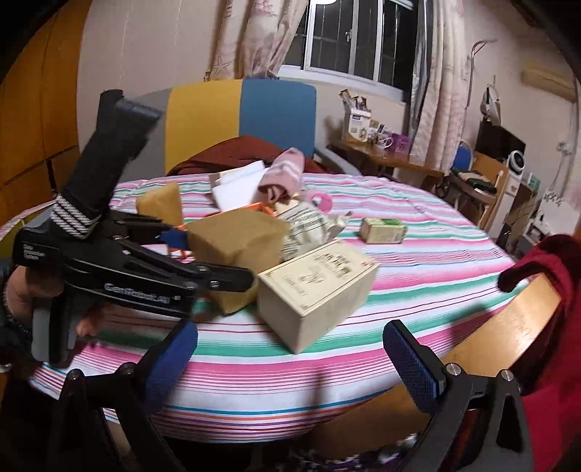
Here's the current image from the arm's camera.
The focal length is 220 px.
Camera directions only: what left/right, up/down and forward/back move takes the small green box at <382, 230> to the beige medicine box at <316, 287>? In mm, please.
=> 118 millimetres left; 59 millimetres down; 148 millimetres back.
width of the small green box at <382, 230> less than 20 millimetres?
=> Nope.
